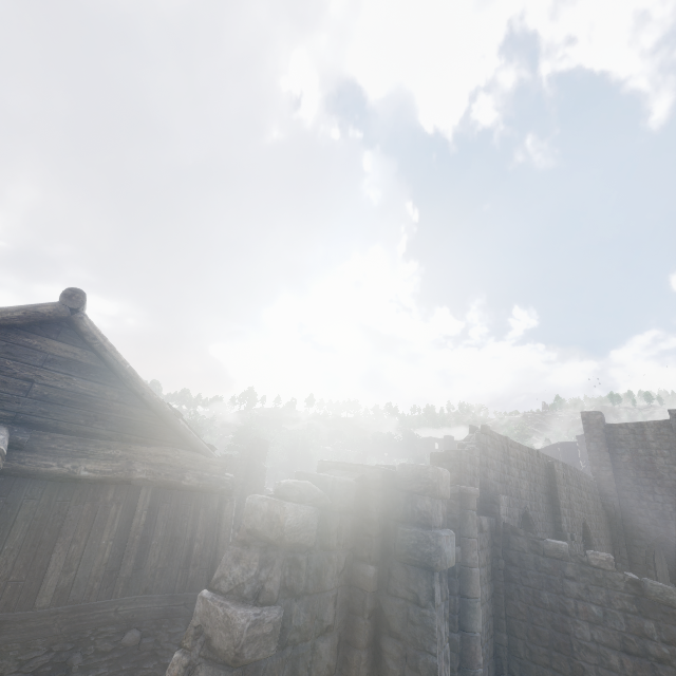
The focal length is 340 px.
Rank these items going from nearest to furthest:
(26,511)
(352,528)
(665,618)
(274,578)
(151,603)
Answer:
1. (274,578)
2. (352,528)
3. (26,511)
4. (151,603)
5. (665,618)

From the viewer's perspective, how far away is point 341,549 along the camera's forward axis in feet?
16.0

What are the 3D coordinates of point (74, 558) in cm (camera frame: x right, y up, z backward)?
(-501, -419, -643)

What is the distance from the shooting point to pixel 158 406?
26.3 feet

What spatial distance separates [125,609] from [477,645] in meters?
7.51

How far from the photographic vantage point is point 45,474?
21.1ft

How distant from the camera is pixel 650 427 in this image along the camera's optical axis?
2348cm

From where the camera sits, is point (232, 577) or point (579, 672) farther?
point (579, 672)

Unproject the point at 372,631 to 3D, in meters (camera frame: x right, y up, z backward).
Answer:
(0.48, -4.13, -4.77)

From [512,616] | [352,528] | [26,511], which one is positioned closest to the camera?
[352,528]

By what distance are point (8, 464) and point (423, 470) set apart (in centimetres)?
736

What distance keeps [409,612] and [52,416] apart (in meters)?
7.41

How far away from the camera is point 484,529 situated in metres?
10.8

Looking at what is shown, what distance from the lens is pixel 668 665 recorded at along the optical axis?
881 centimetres

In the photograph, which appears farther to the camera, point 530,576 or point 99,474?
point 530,576

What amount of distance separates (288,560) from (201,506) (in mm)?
5189

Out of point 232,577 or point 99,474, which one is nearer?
point 232,577

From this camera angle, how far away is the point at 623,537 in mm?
22141

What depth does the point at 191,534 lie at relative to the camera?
25.7 feet

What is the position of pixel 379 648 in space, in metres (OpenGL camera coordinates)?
(0.58, -4.30, -4.68)

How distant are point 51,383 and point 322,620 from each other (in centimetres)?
673

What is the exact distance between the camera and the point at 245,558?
3943 mm

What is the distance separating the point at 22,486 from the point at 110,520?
1672 millimetres
